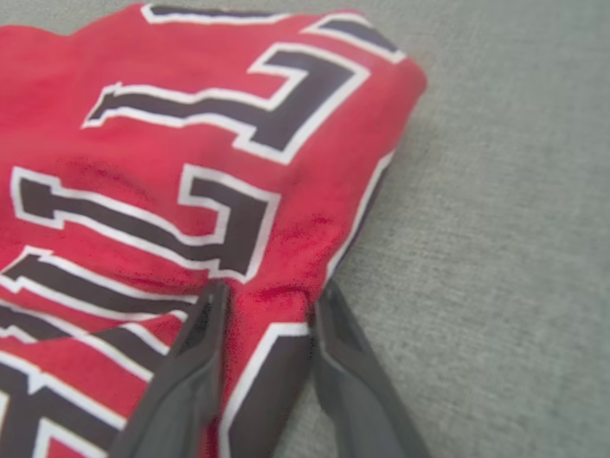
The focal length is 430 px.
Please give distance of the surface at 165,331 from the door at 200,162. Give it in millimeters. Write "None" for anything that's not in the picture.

None

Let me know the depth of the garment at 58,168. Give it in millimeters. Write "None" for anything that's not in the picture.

97

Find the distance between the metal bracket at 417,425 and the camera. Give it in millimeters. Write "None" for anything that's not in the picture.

None

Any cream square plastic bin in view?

No

